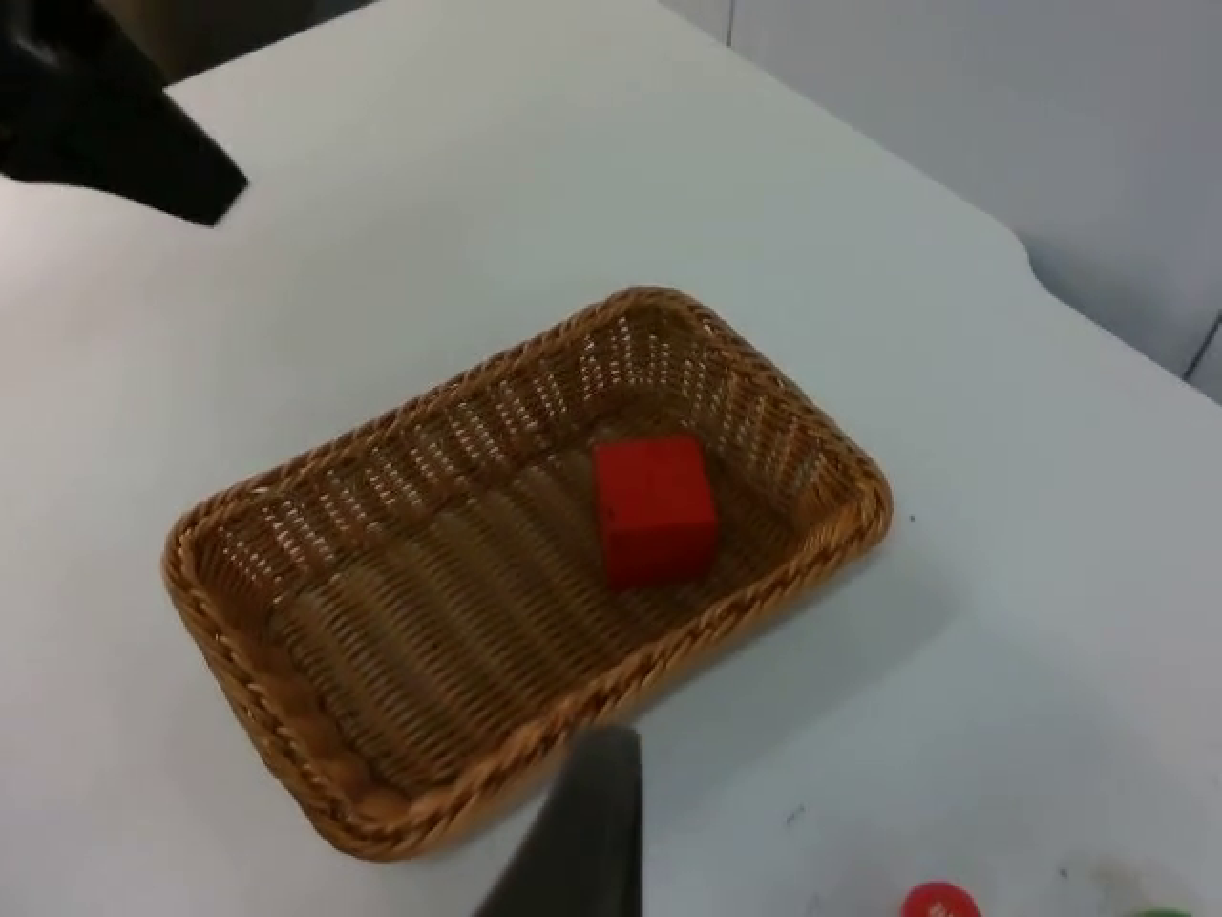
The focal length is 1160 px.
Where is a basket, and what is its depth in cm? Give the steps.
Position in the image: (409, 629)
Endpoints: (245, 726), (777, 371)
Span in pixels = sqrt((777 - 245)^2 + (726 - 371)^2) = 640 px
Actual span: about 29.6 cm
Depth = focal length * actual span / span in pixels = 1160 * 29.6 / 640 = 53.6 cm
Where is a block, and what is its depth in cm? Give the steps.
Position in the image: (652, 482)
Endpoints: (647, 439), (665, 583)
Span in pixels = sqrt((665 - 647)^2 + (583 - 439)^2) = 145 px
Actual span: about 7.0 cm
Depth = focal length * actual span / span in pixels = 1160 * 7.0 / 145 = 56.0 cm
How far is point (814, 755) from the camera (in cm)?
52.2
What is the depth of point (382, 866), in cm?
49.0
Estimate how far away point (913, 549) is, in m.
0.593
